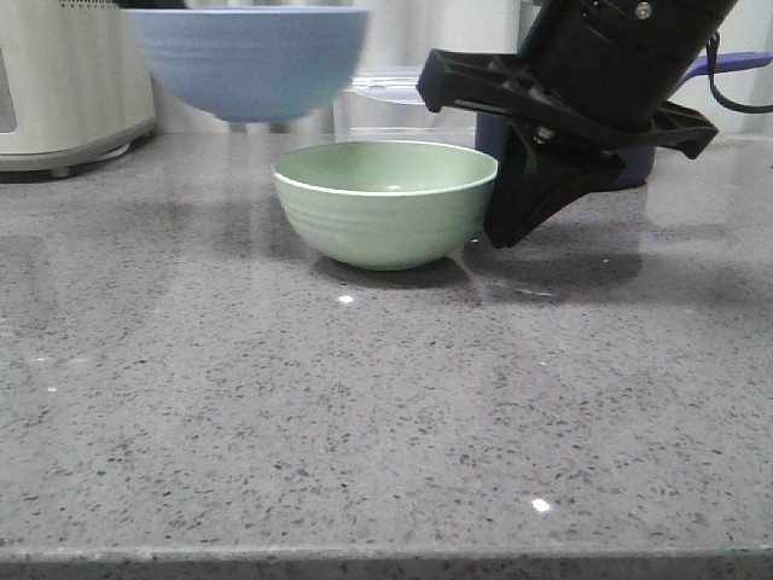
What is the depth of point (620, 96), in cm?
24.5
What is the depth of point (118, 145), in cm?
59.7
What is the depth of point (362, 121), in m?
0.75
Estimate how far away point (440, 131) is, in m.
0.78
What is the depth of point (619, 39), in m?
0.23
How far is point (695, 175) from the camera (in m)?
0.79
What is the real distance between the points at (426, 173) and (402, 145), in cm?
2.6
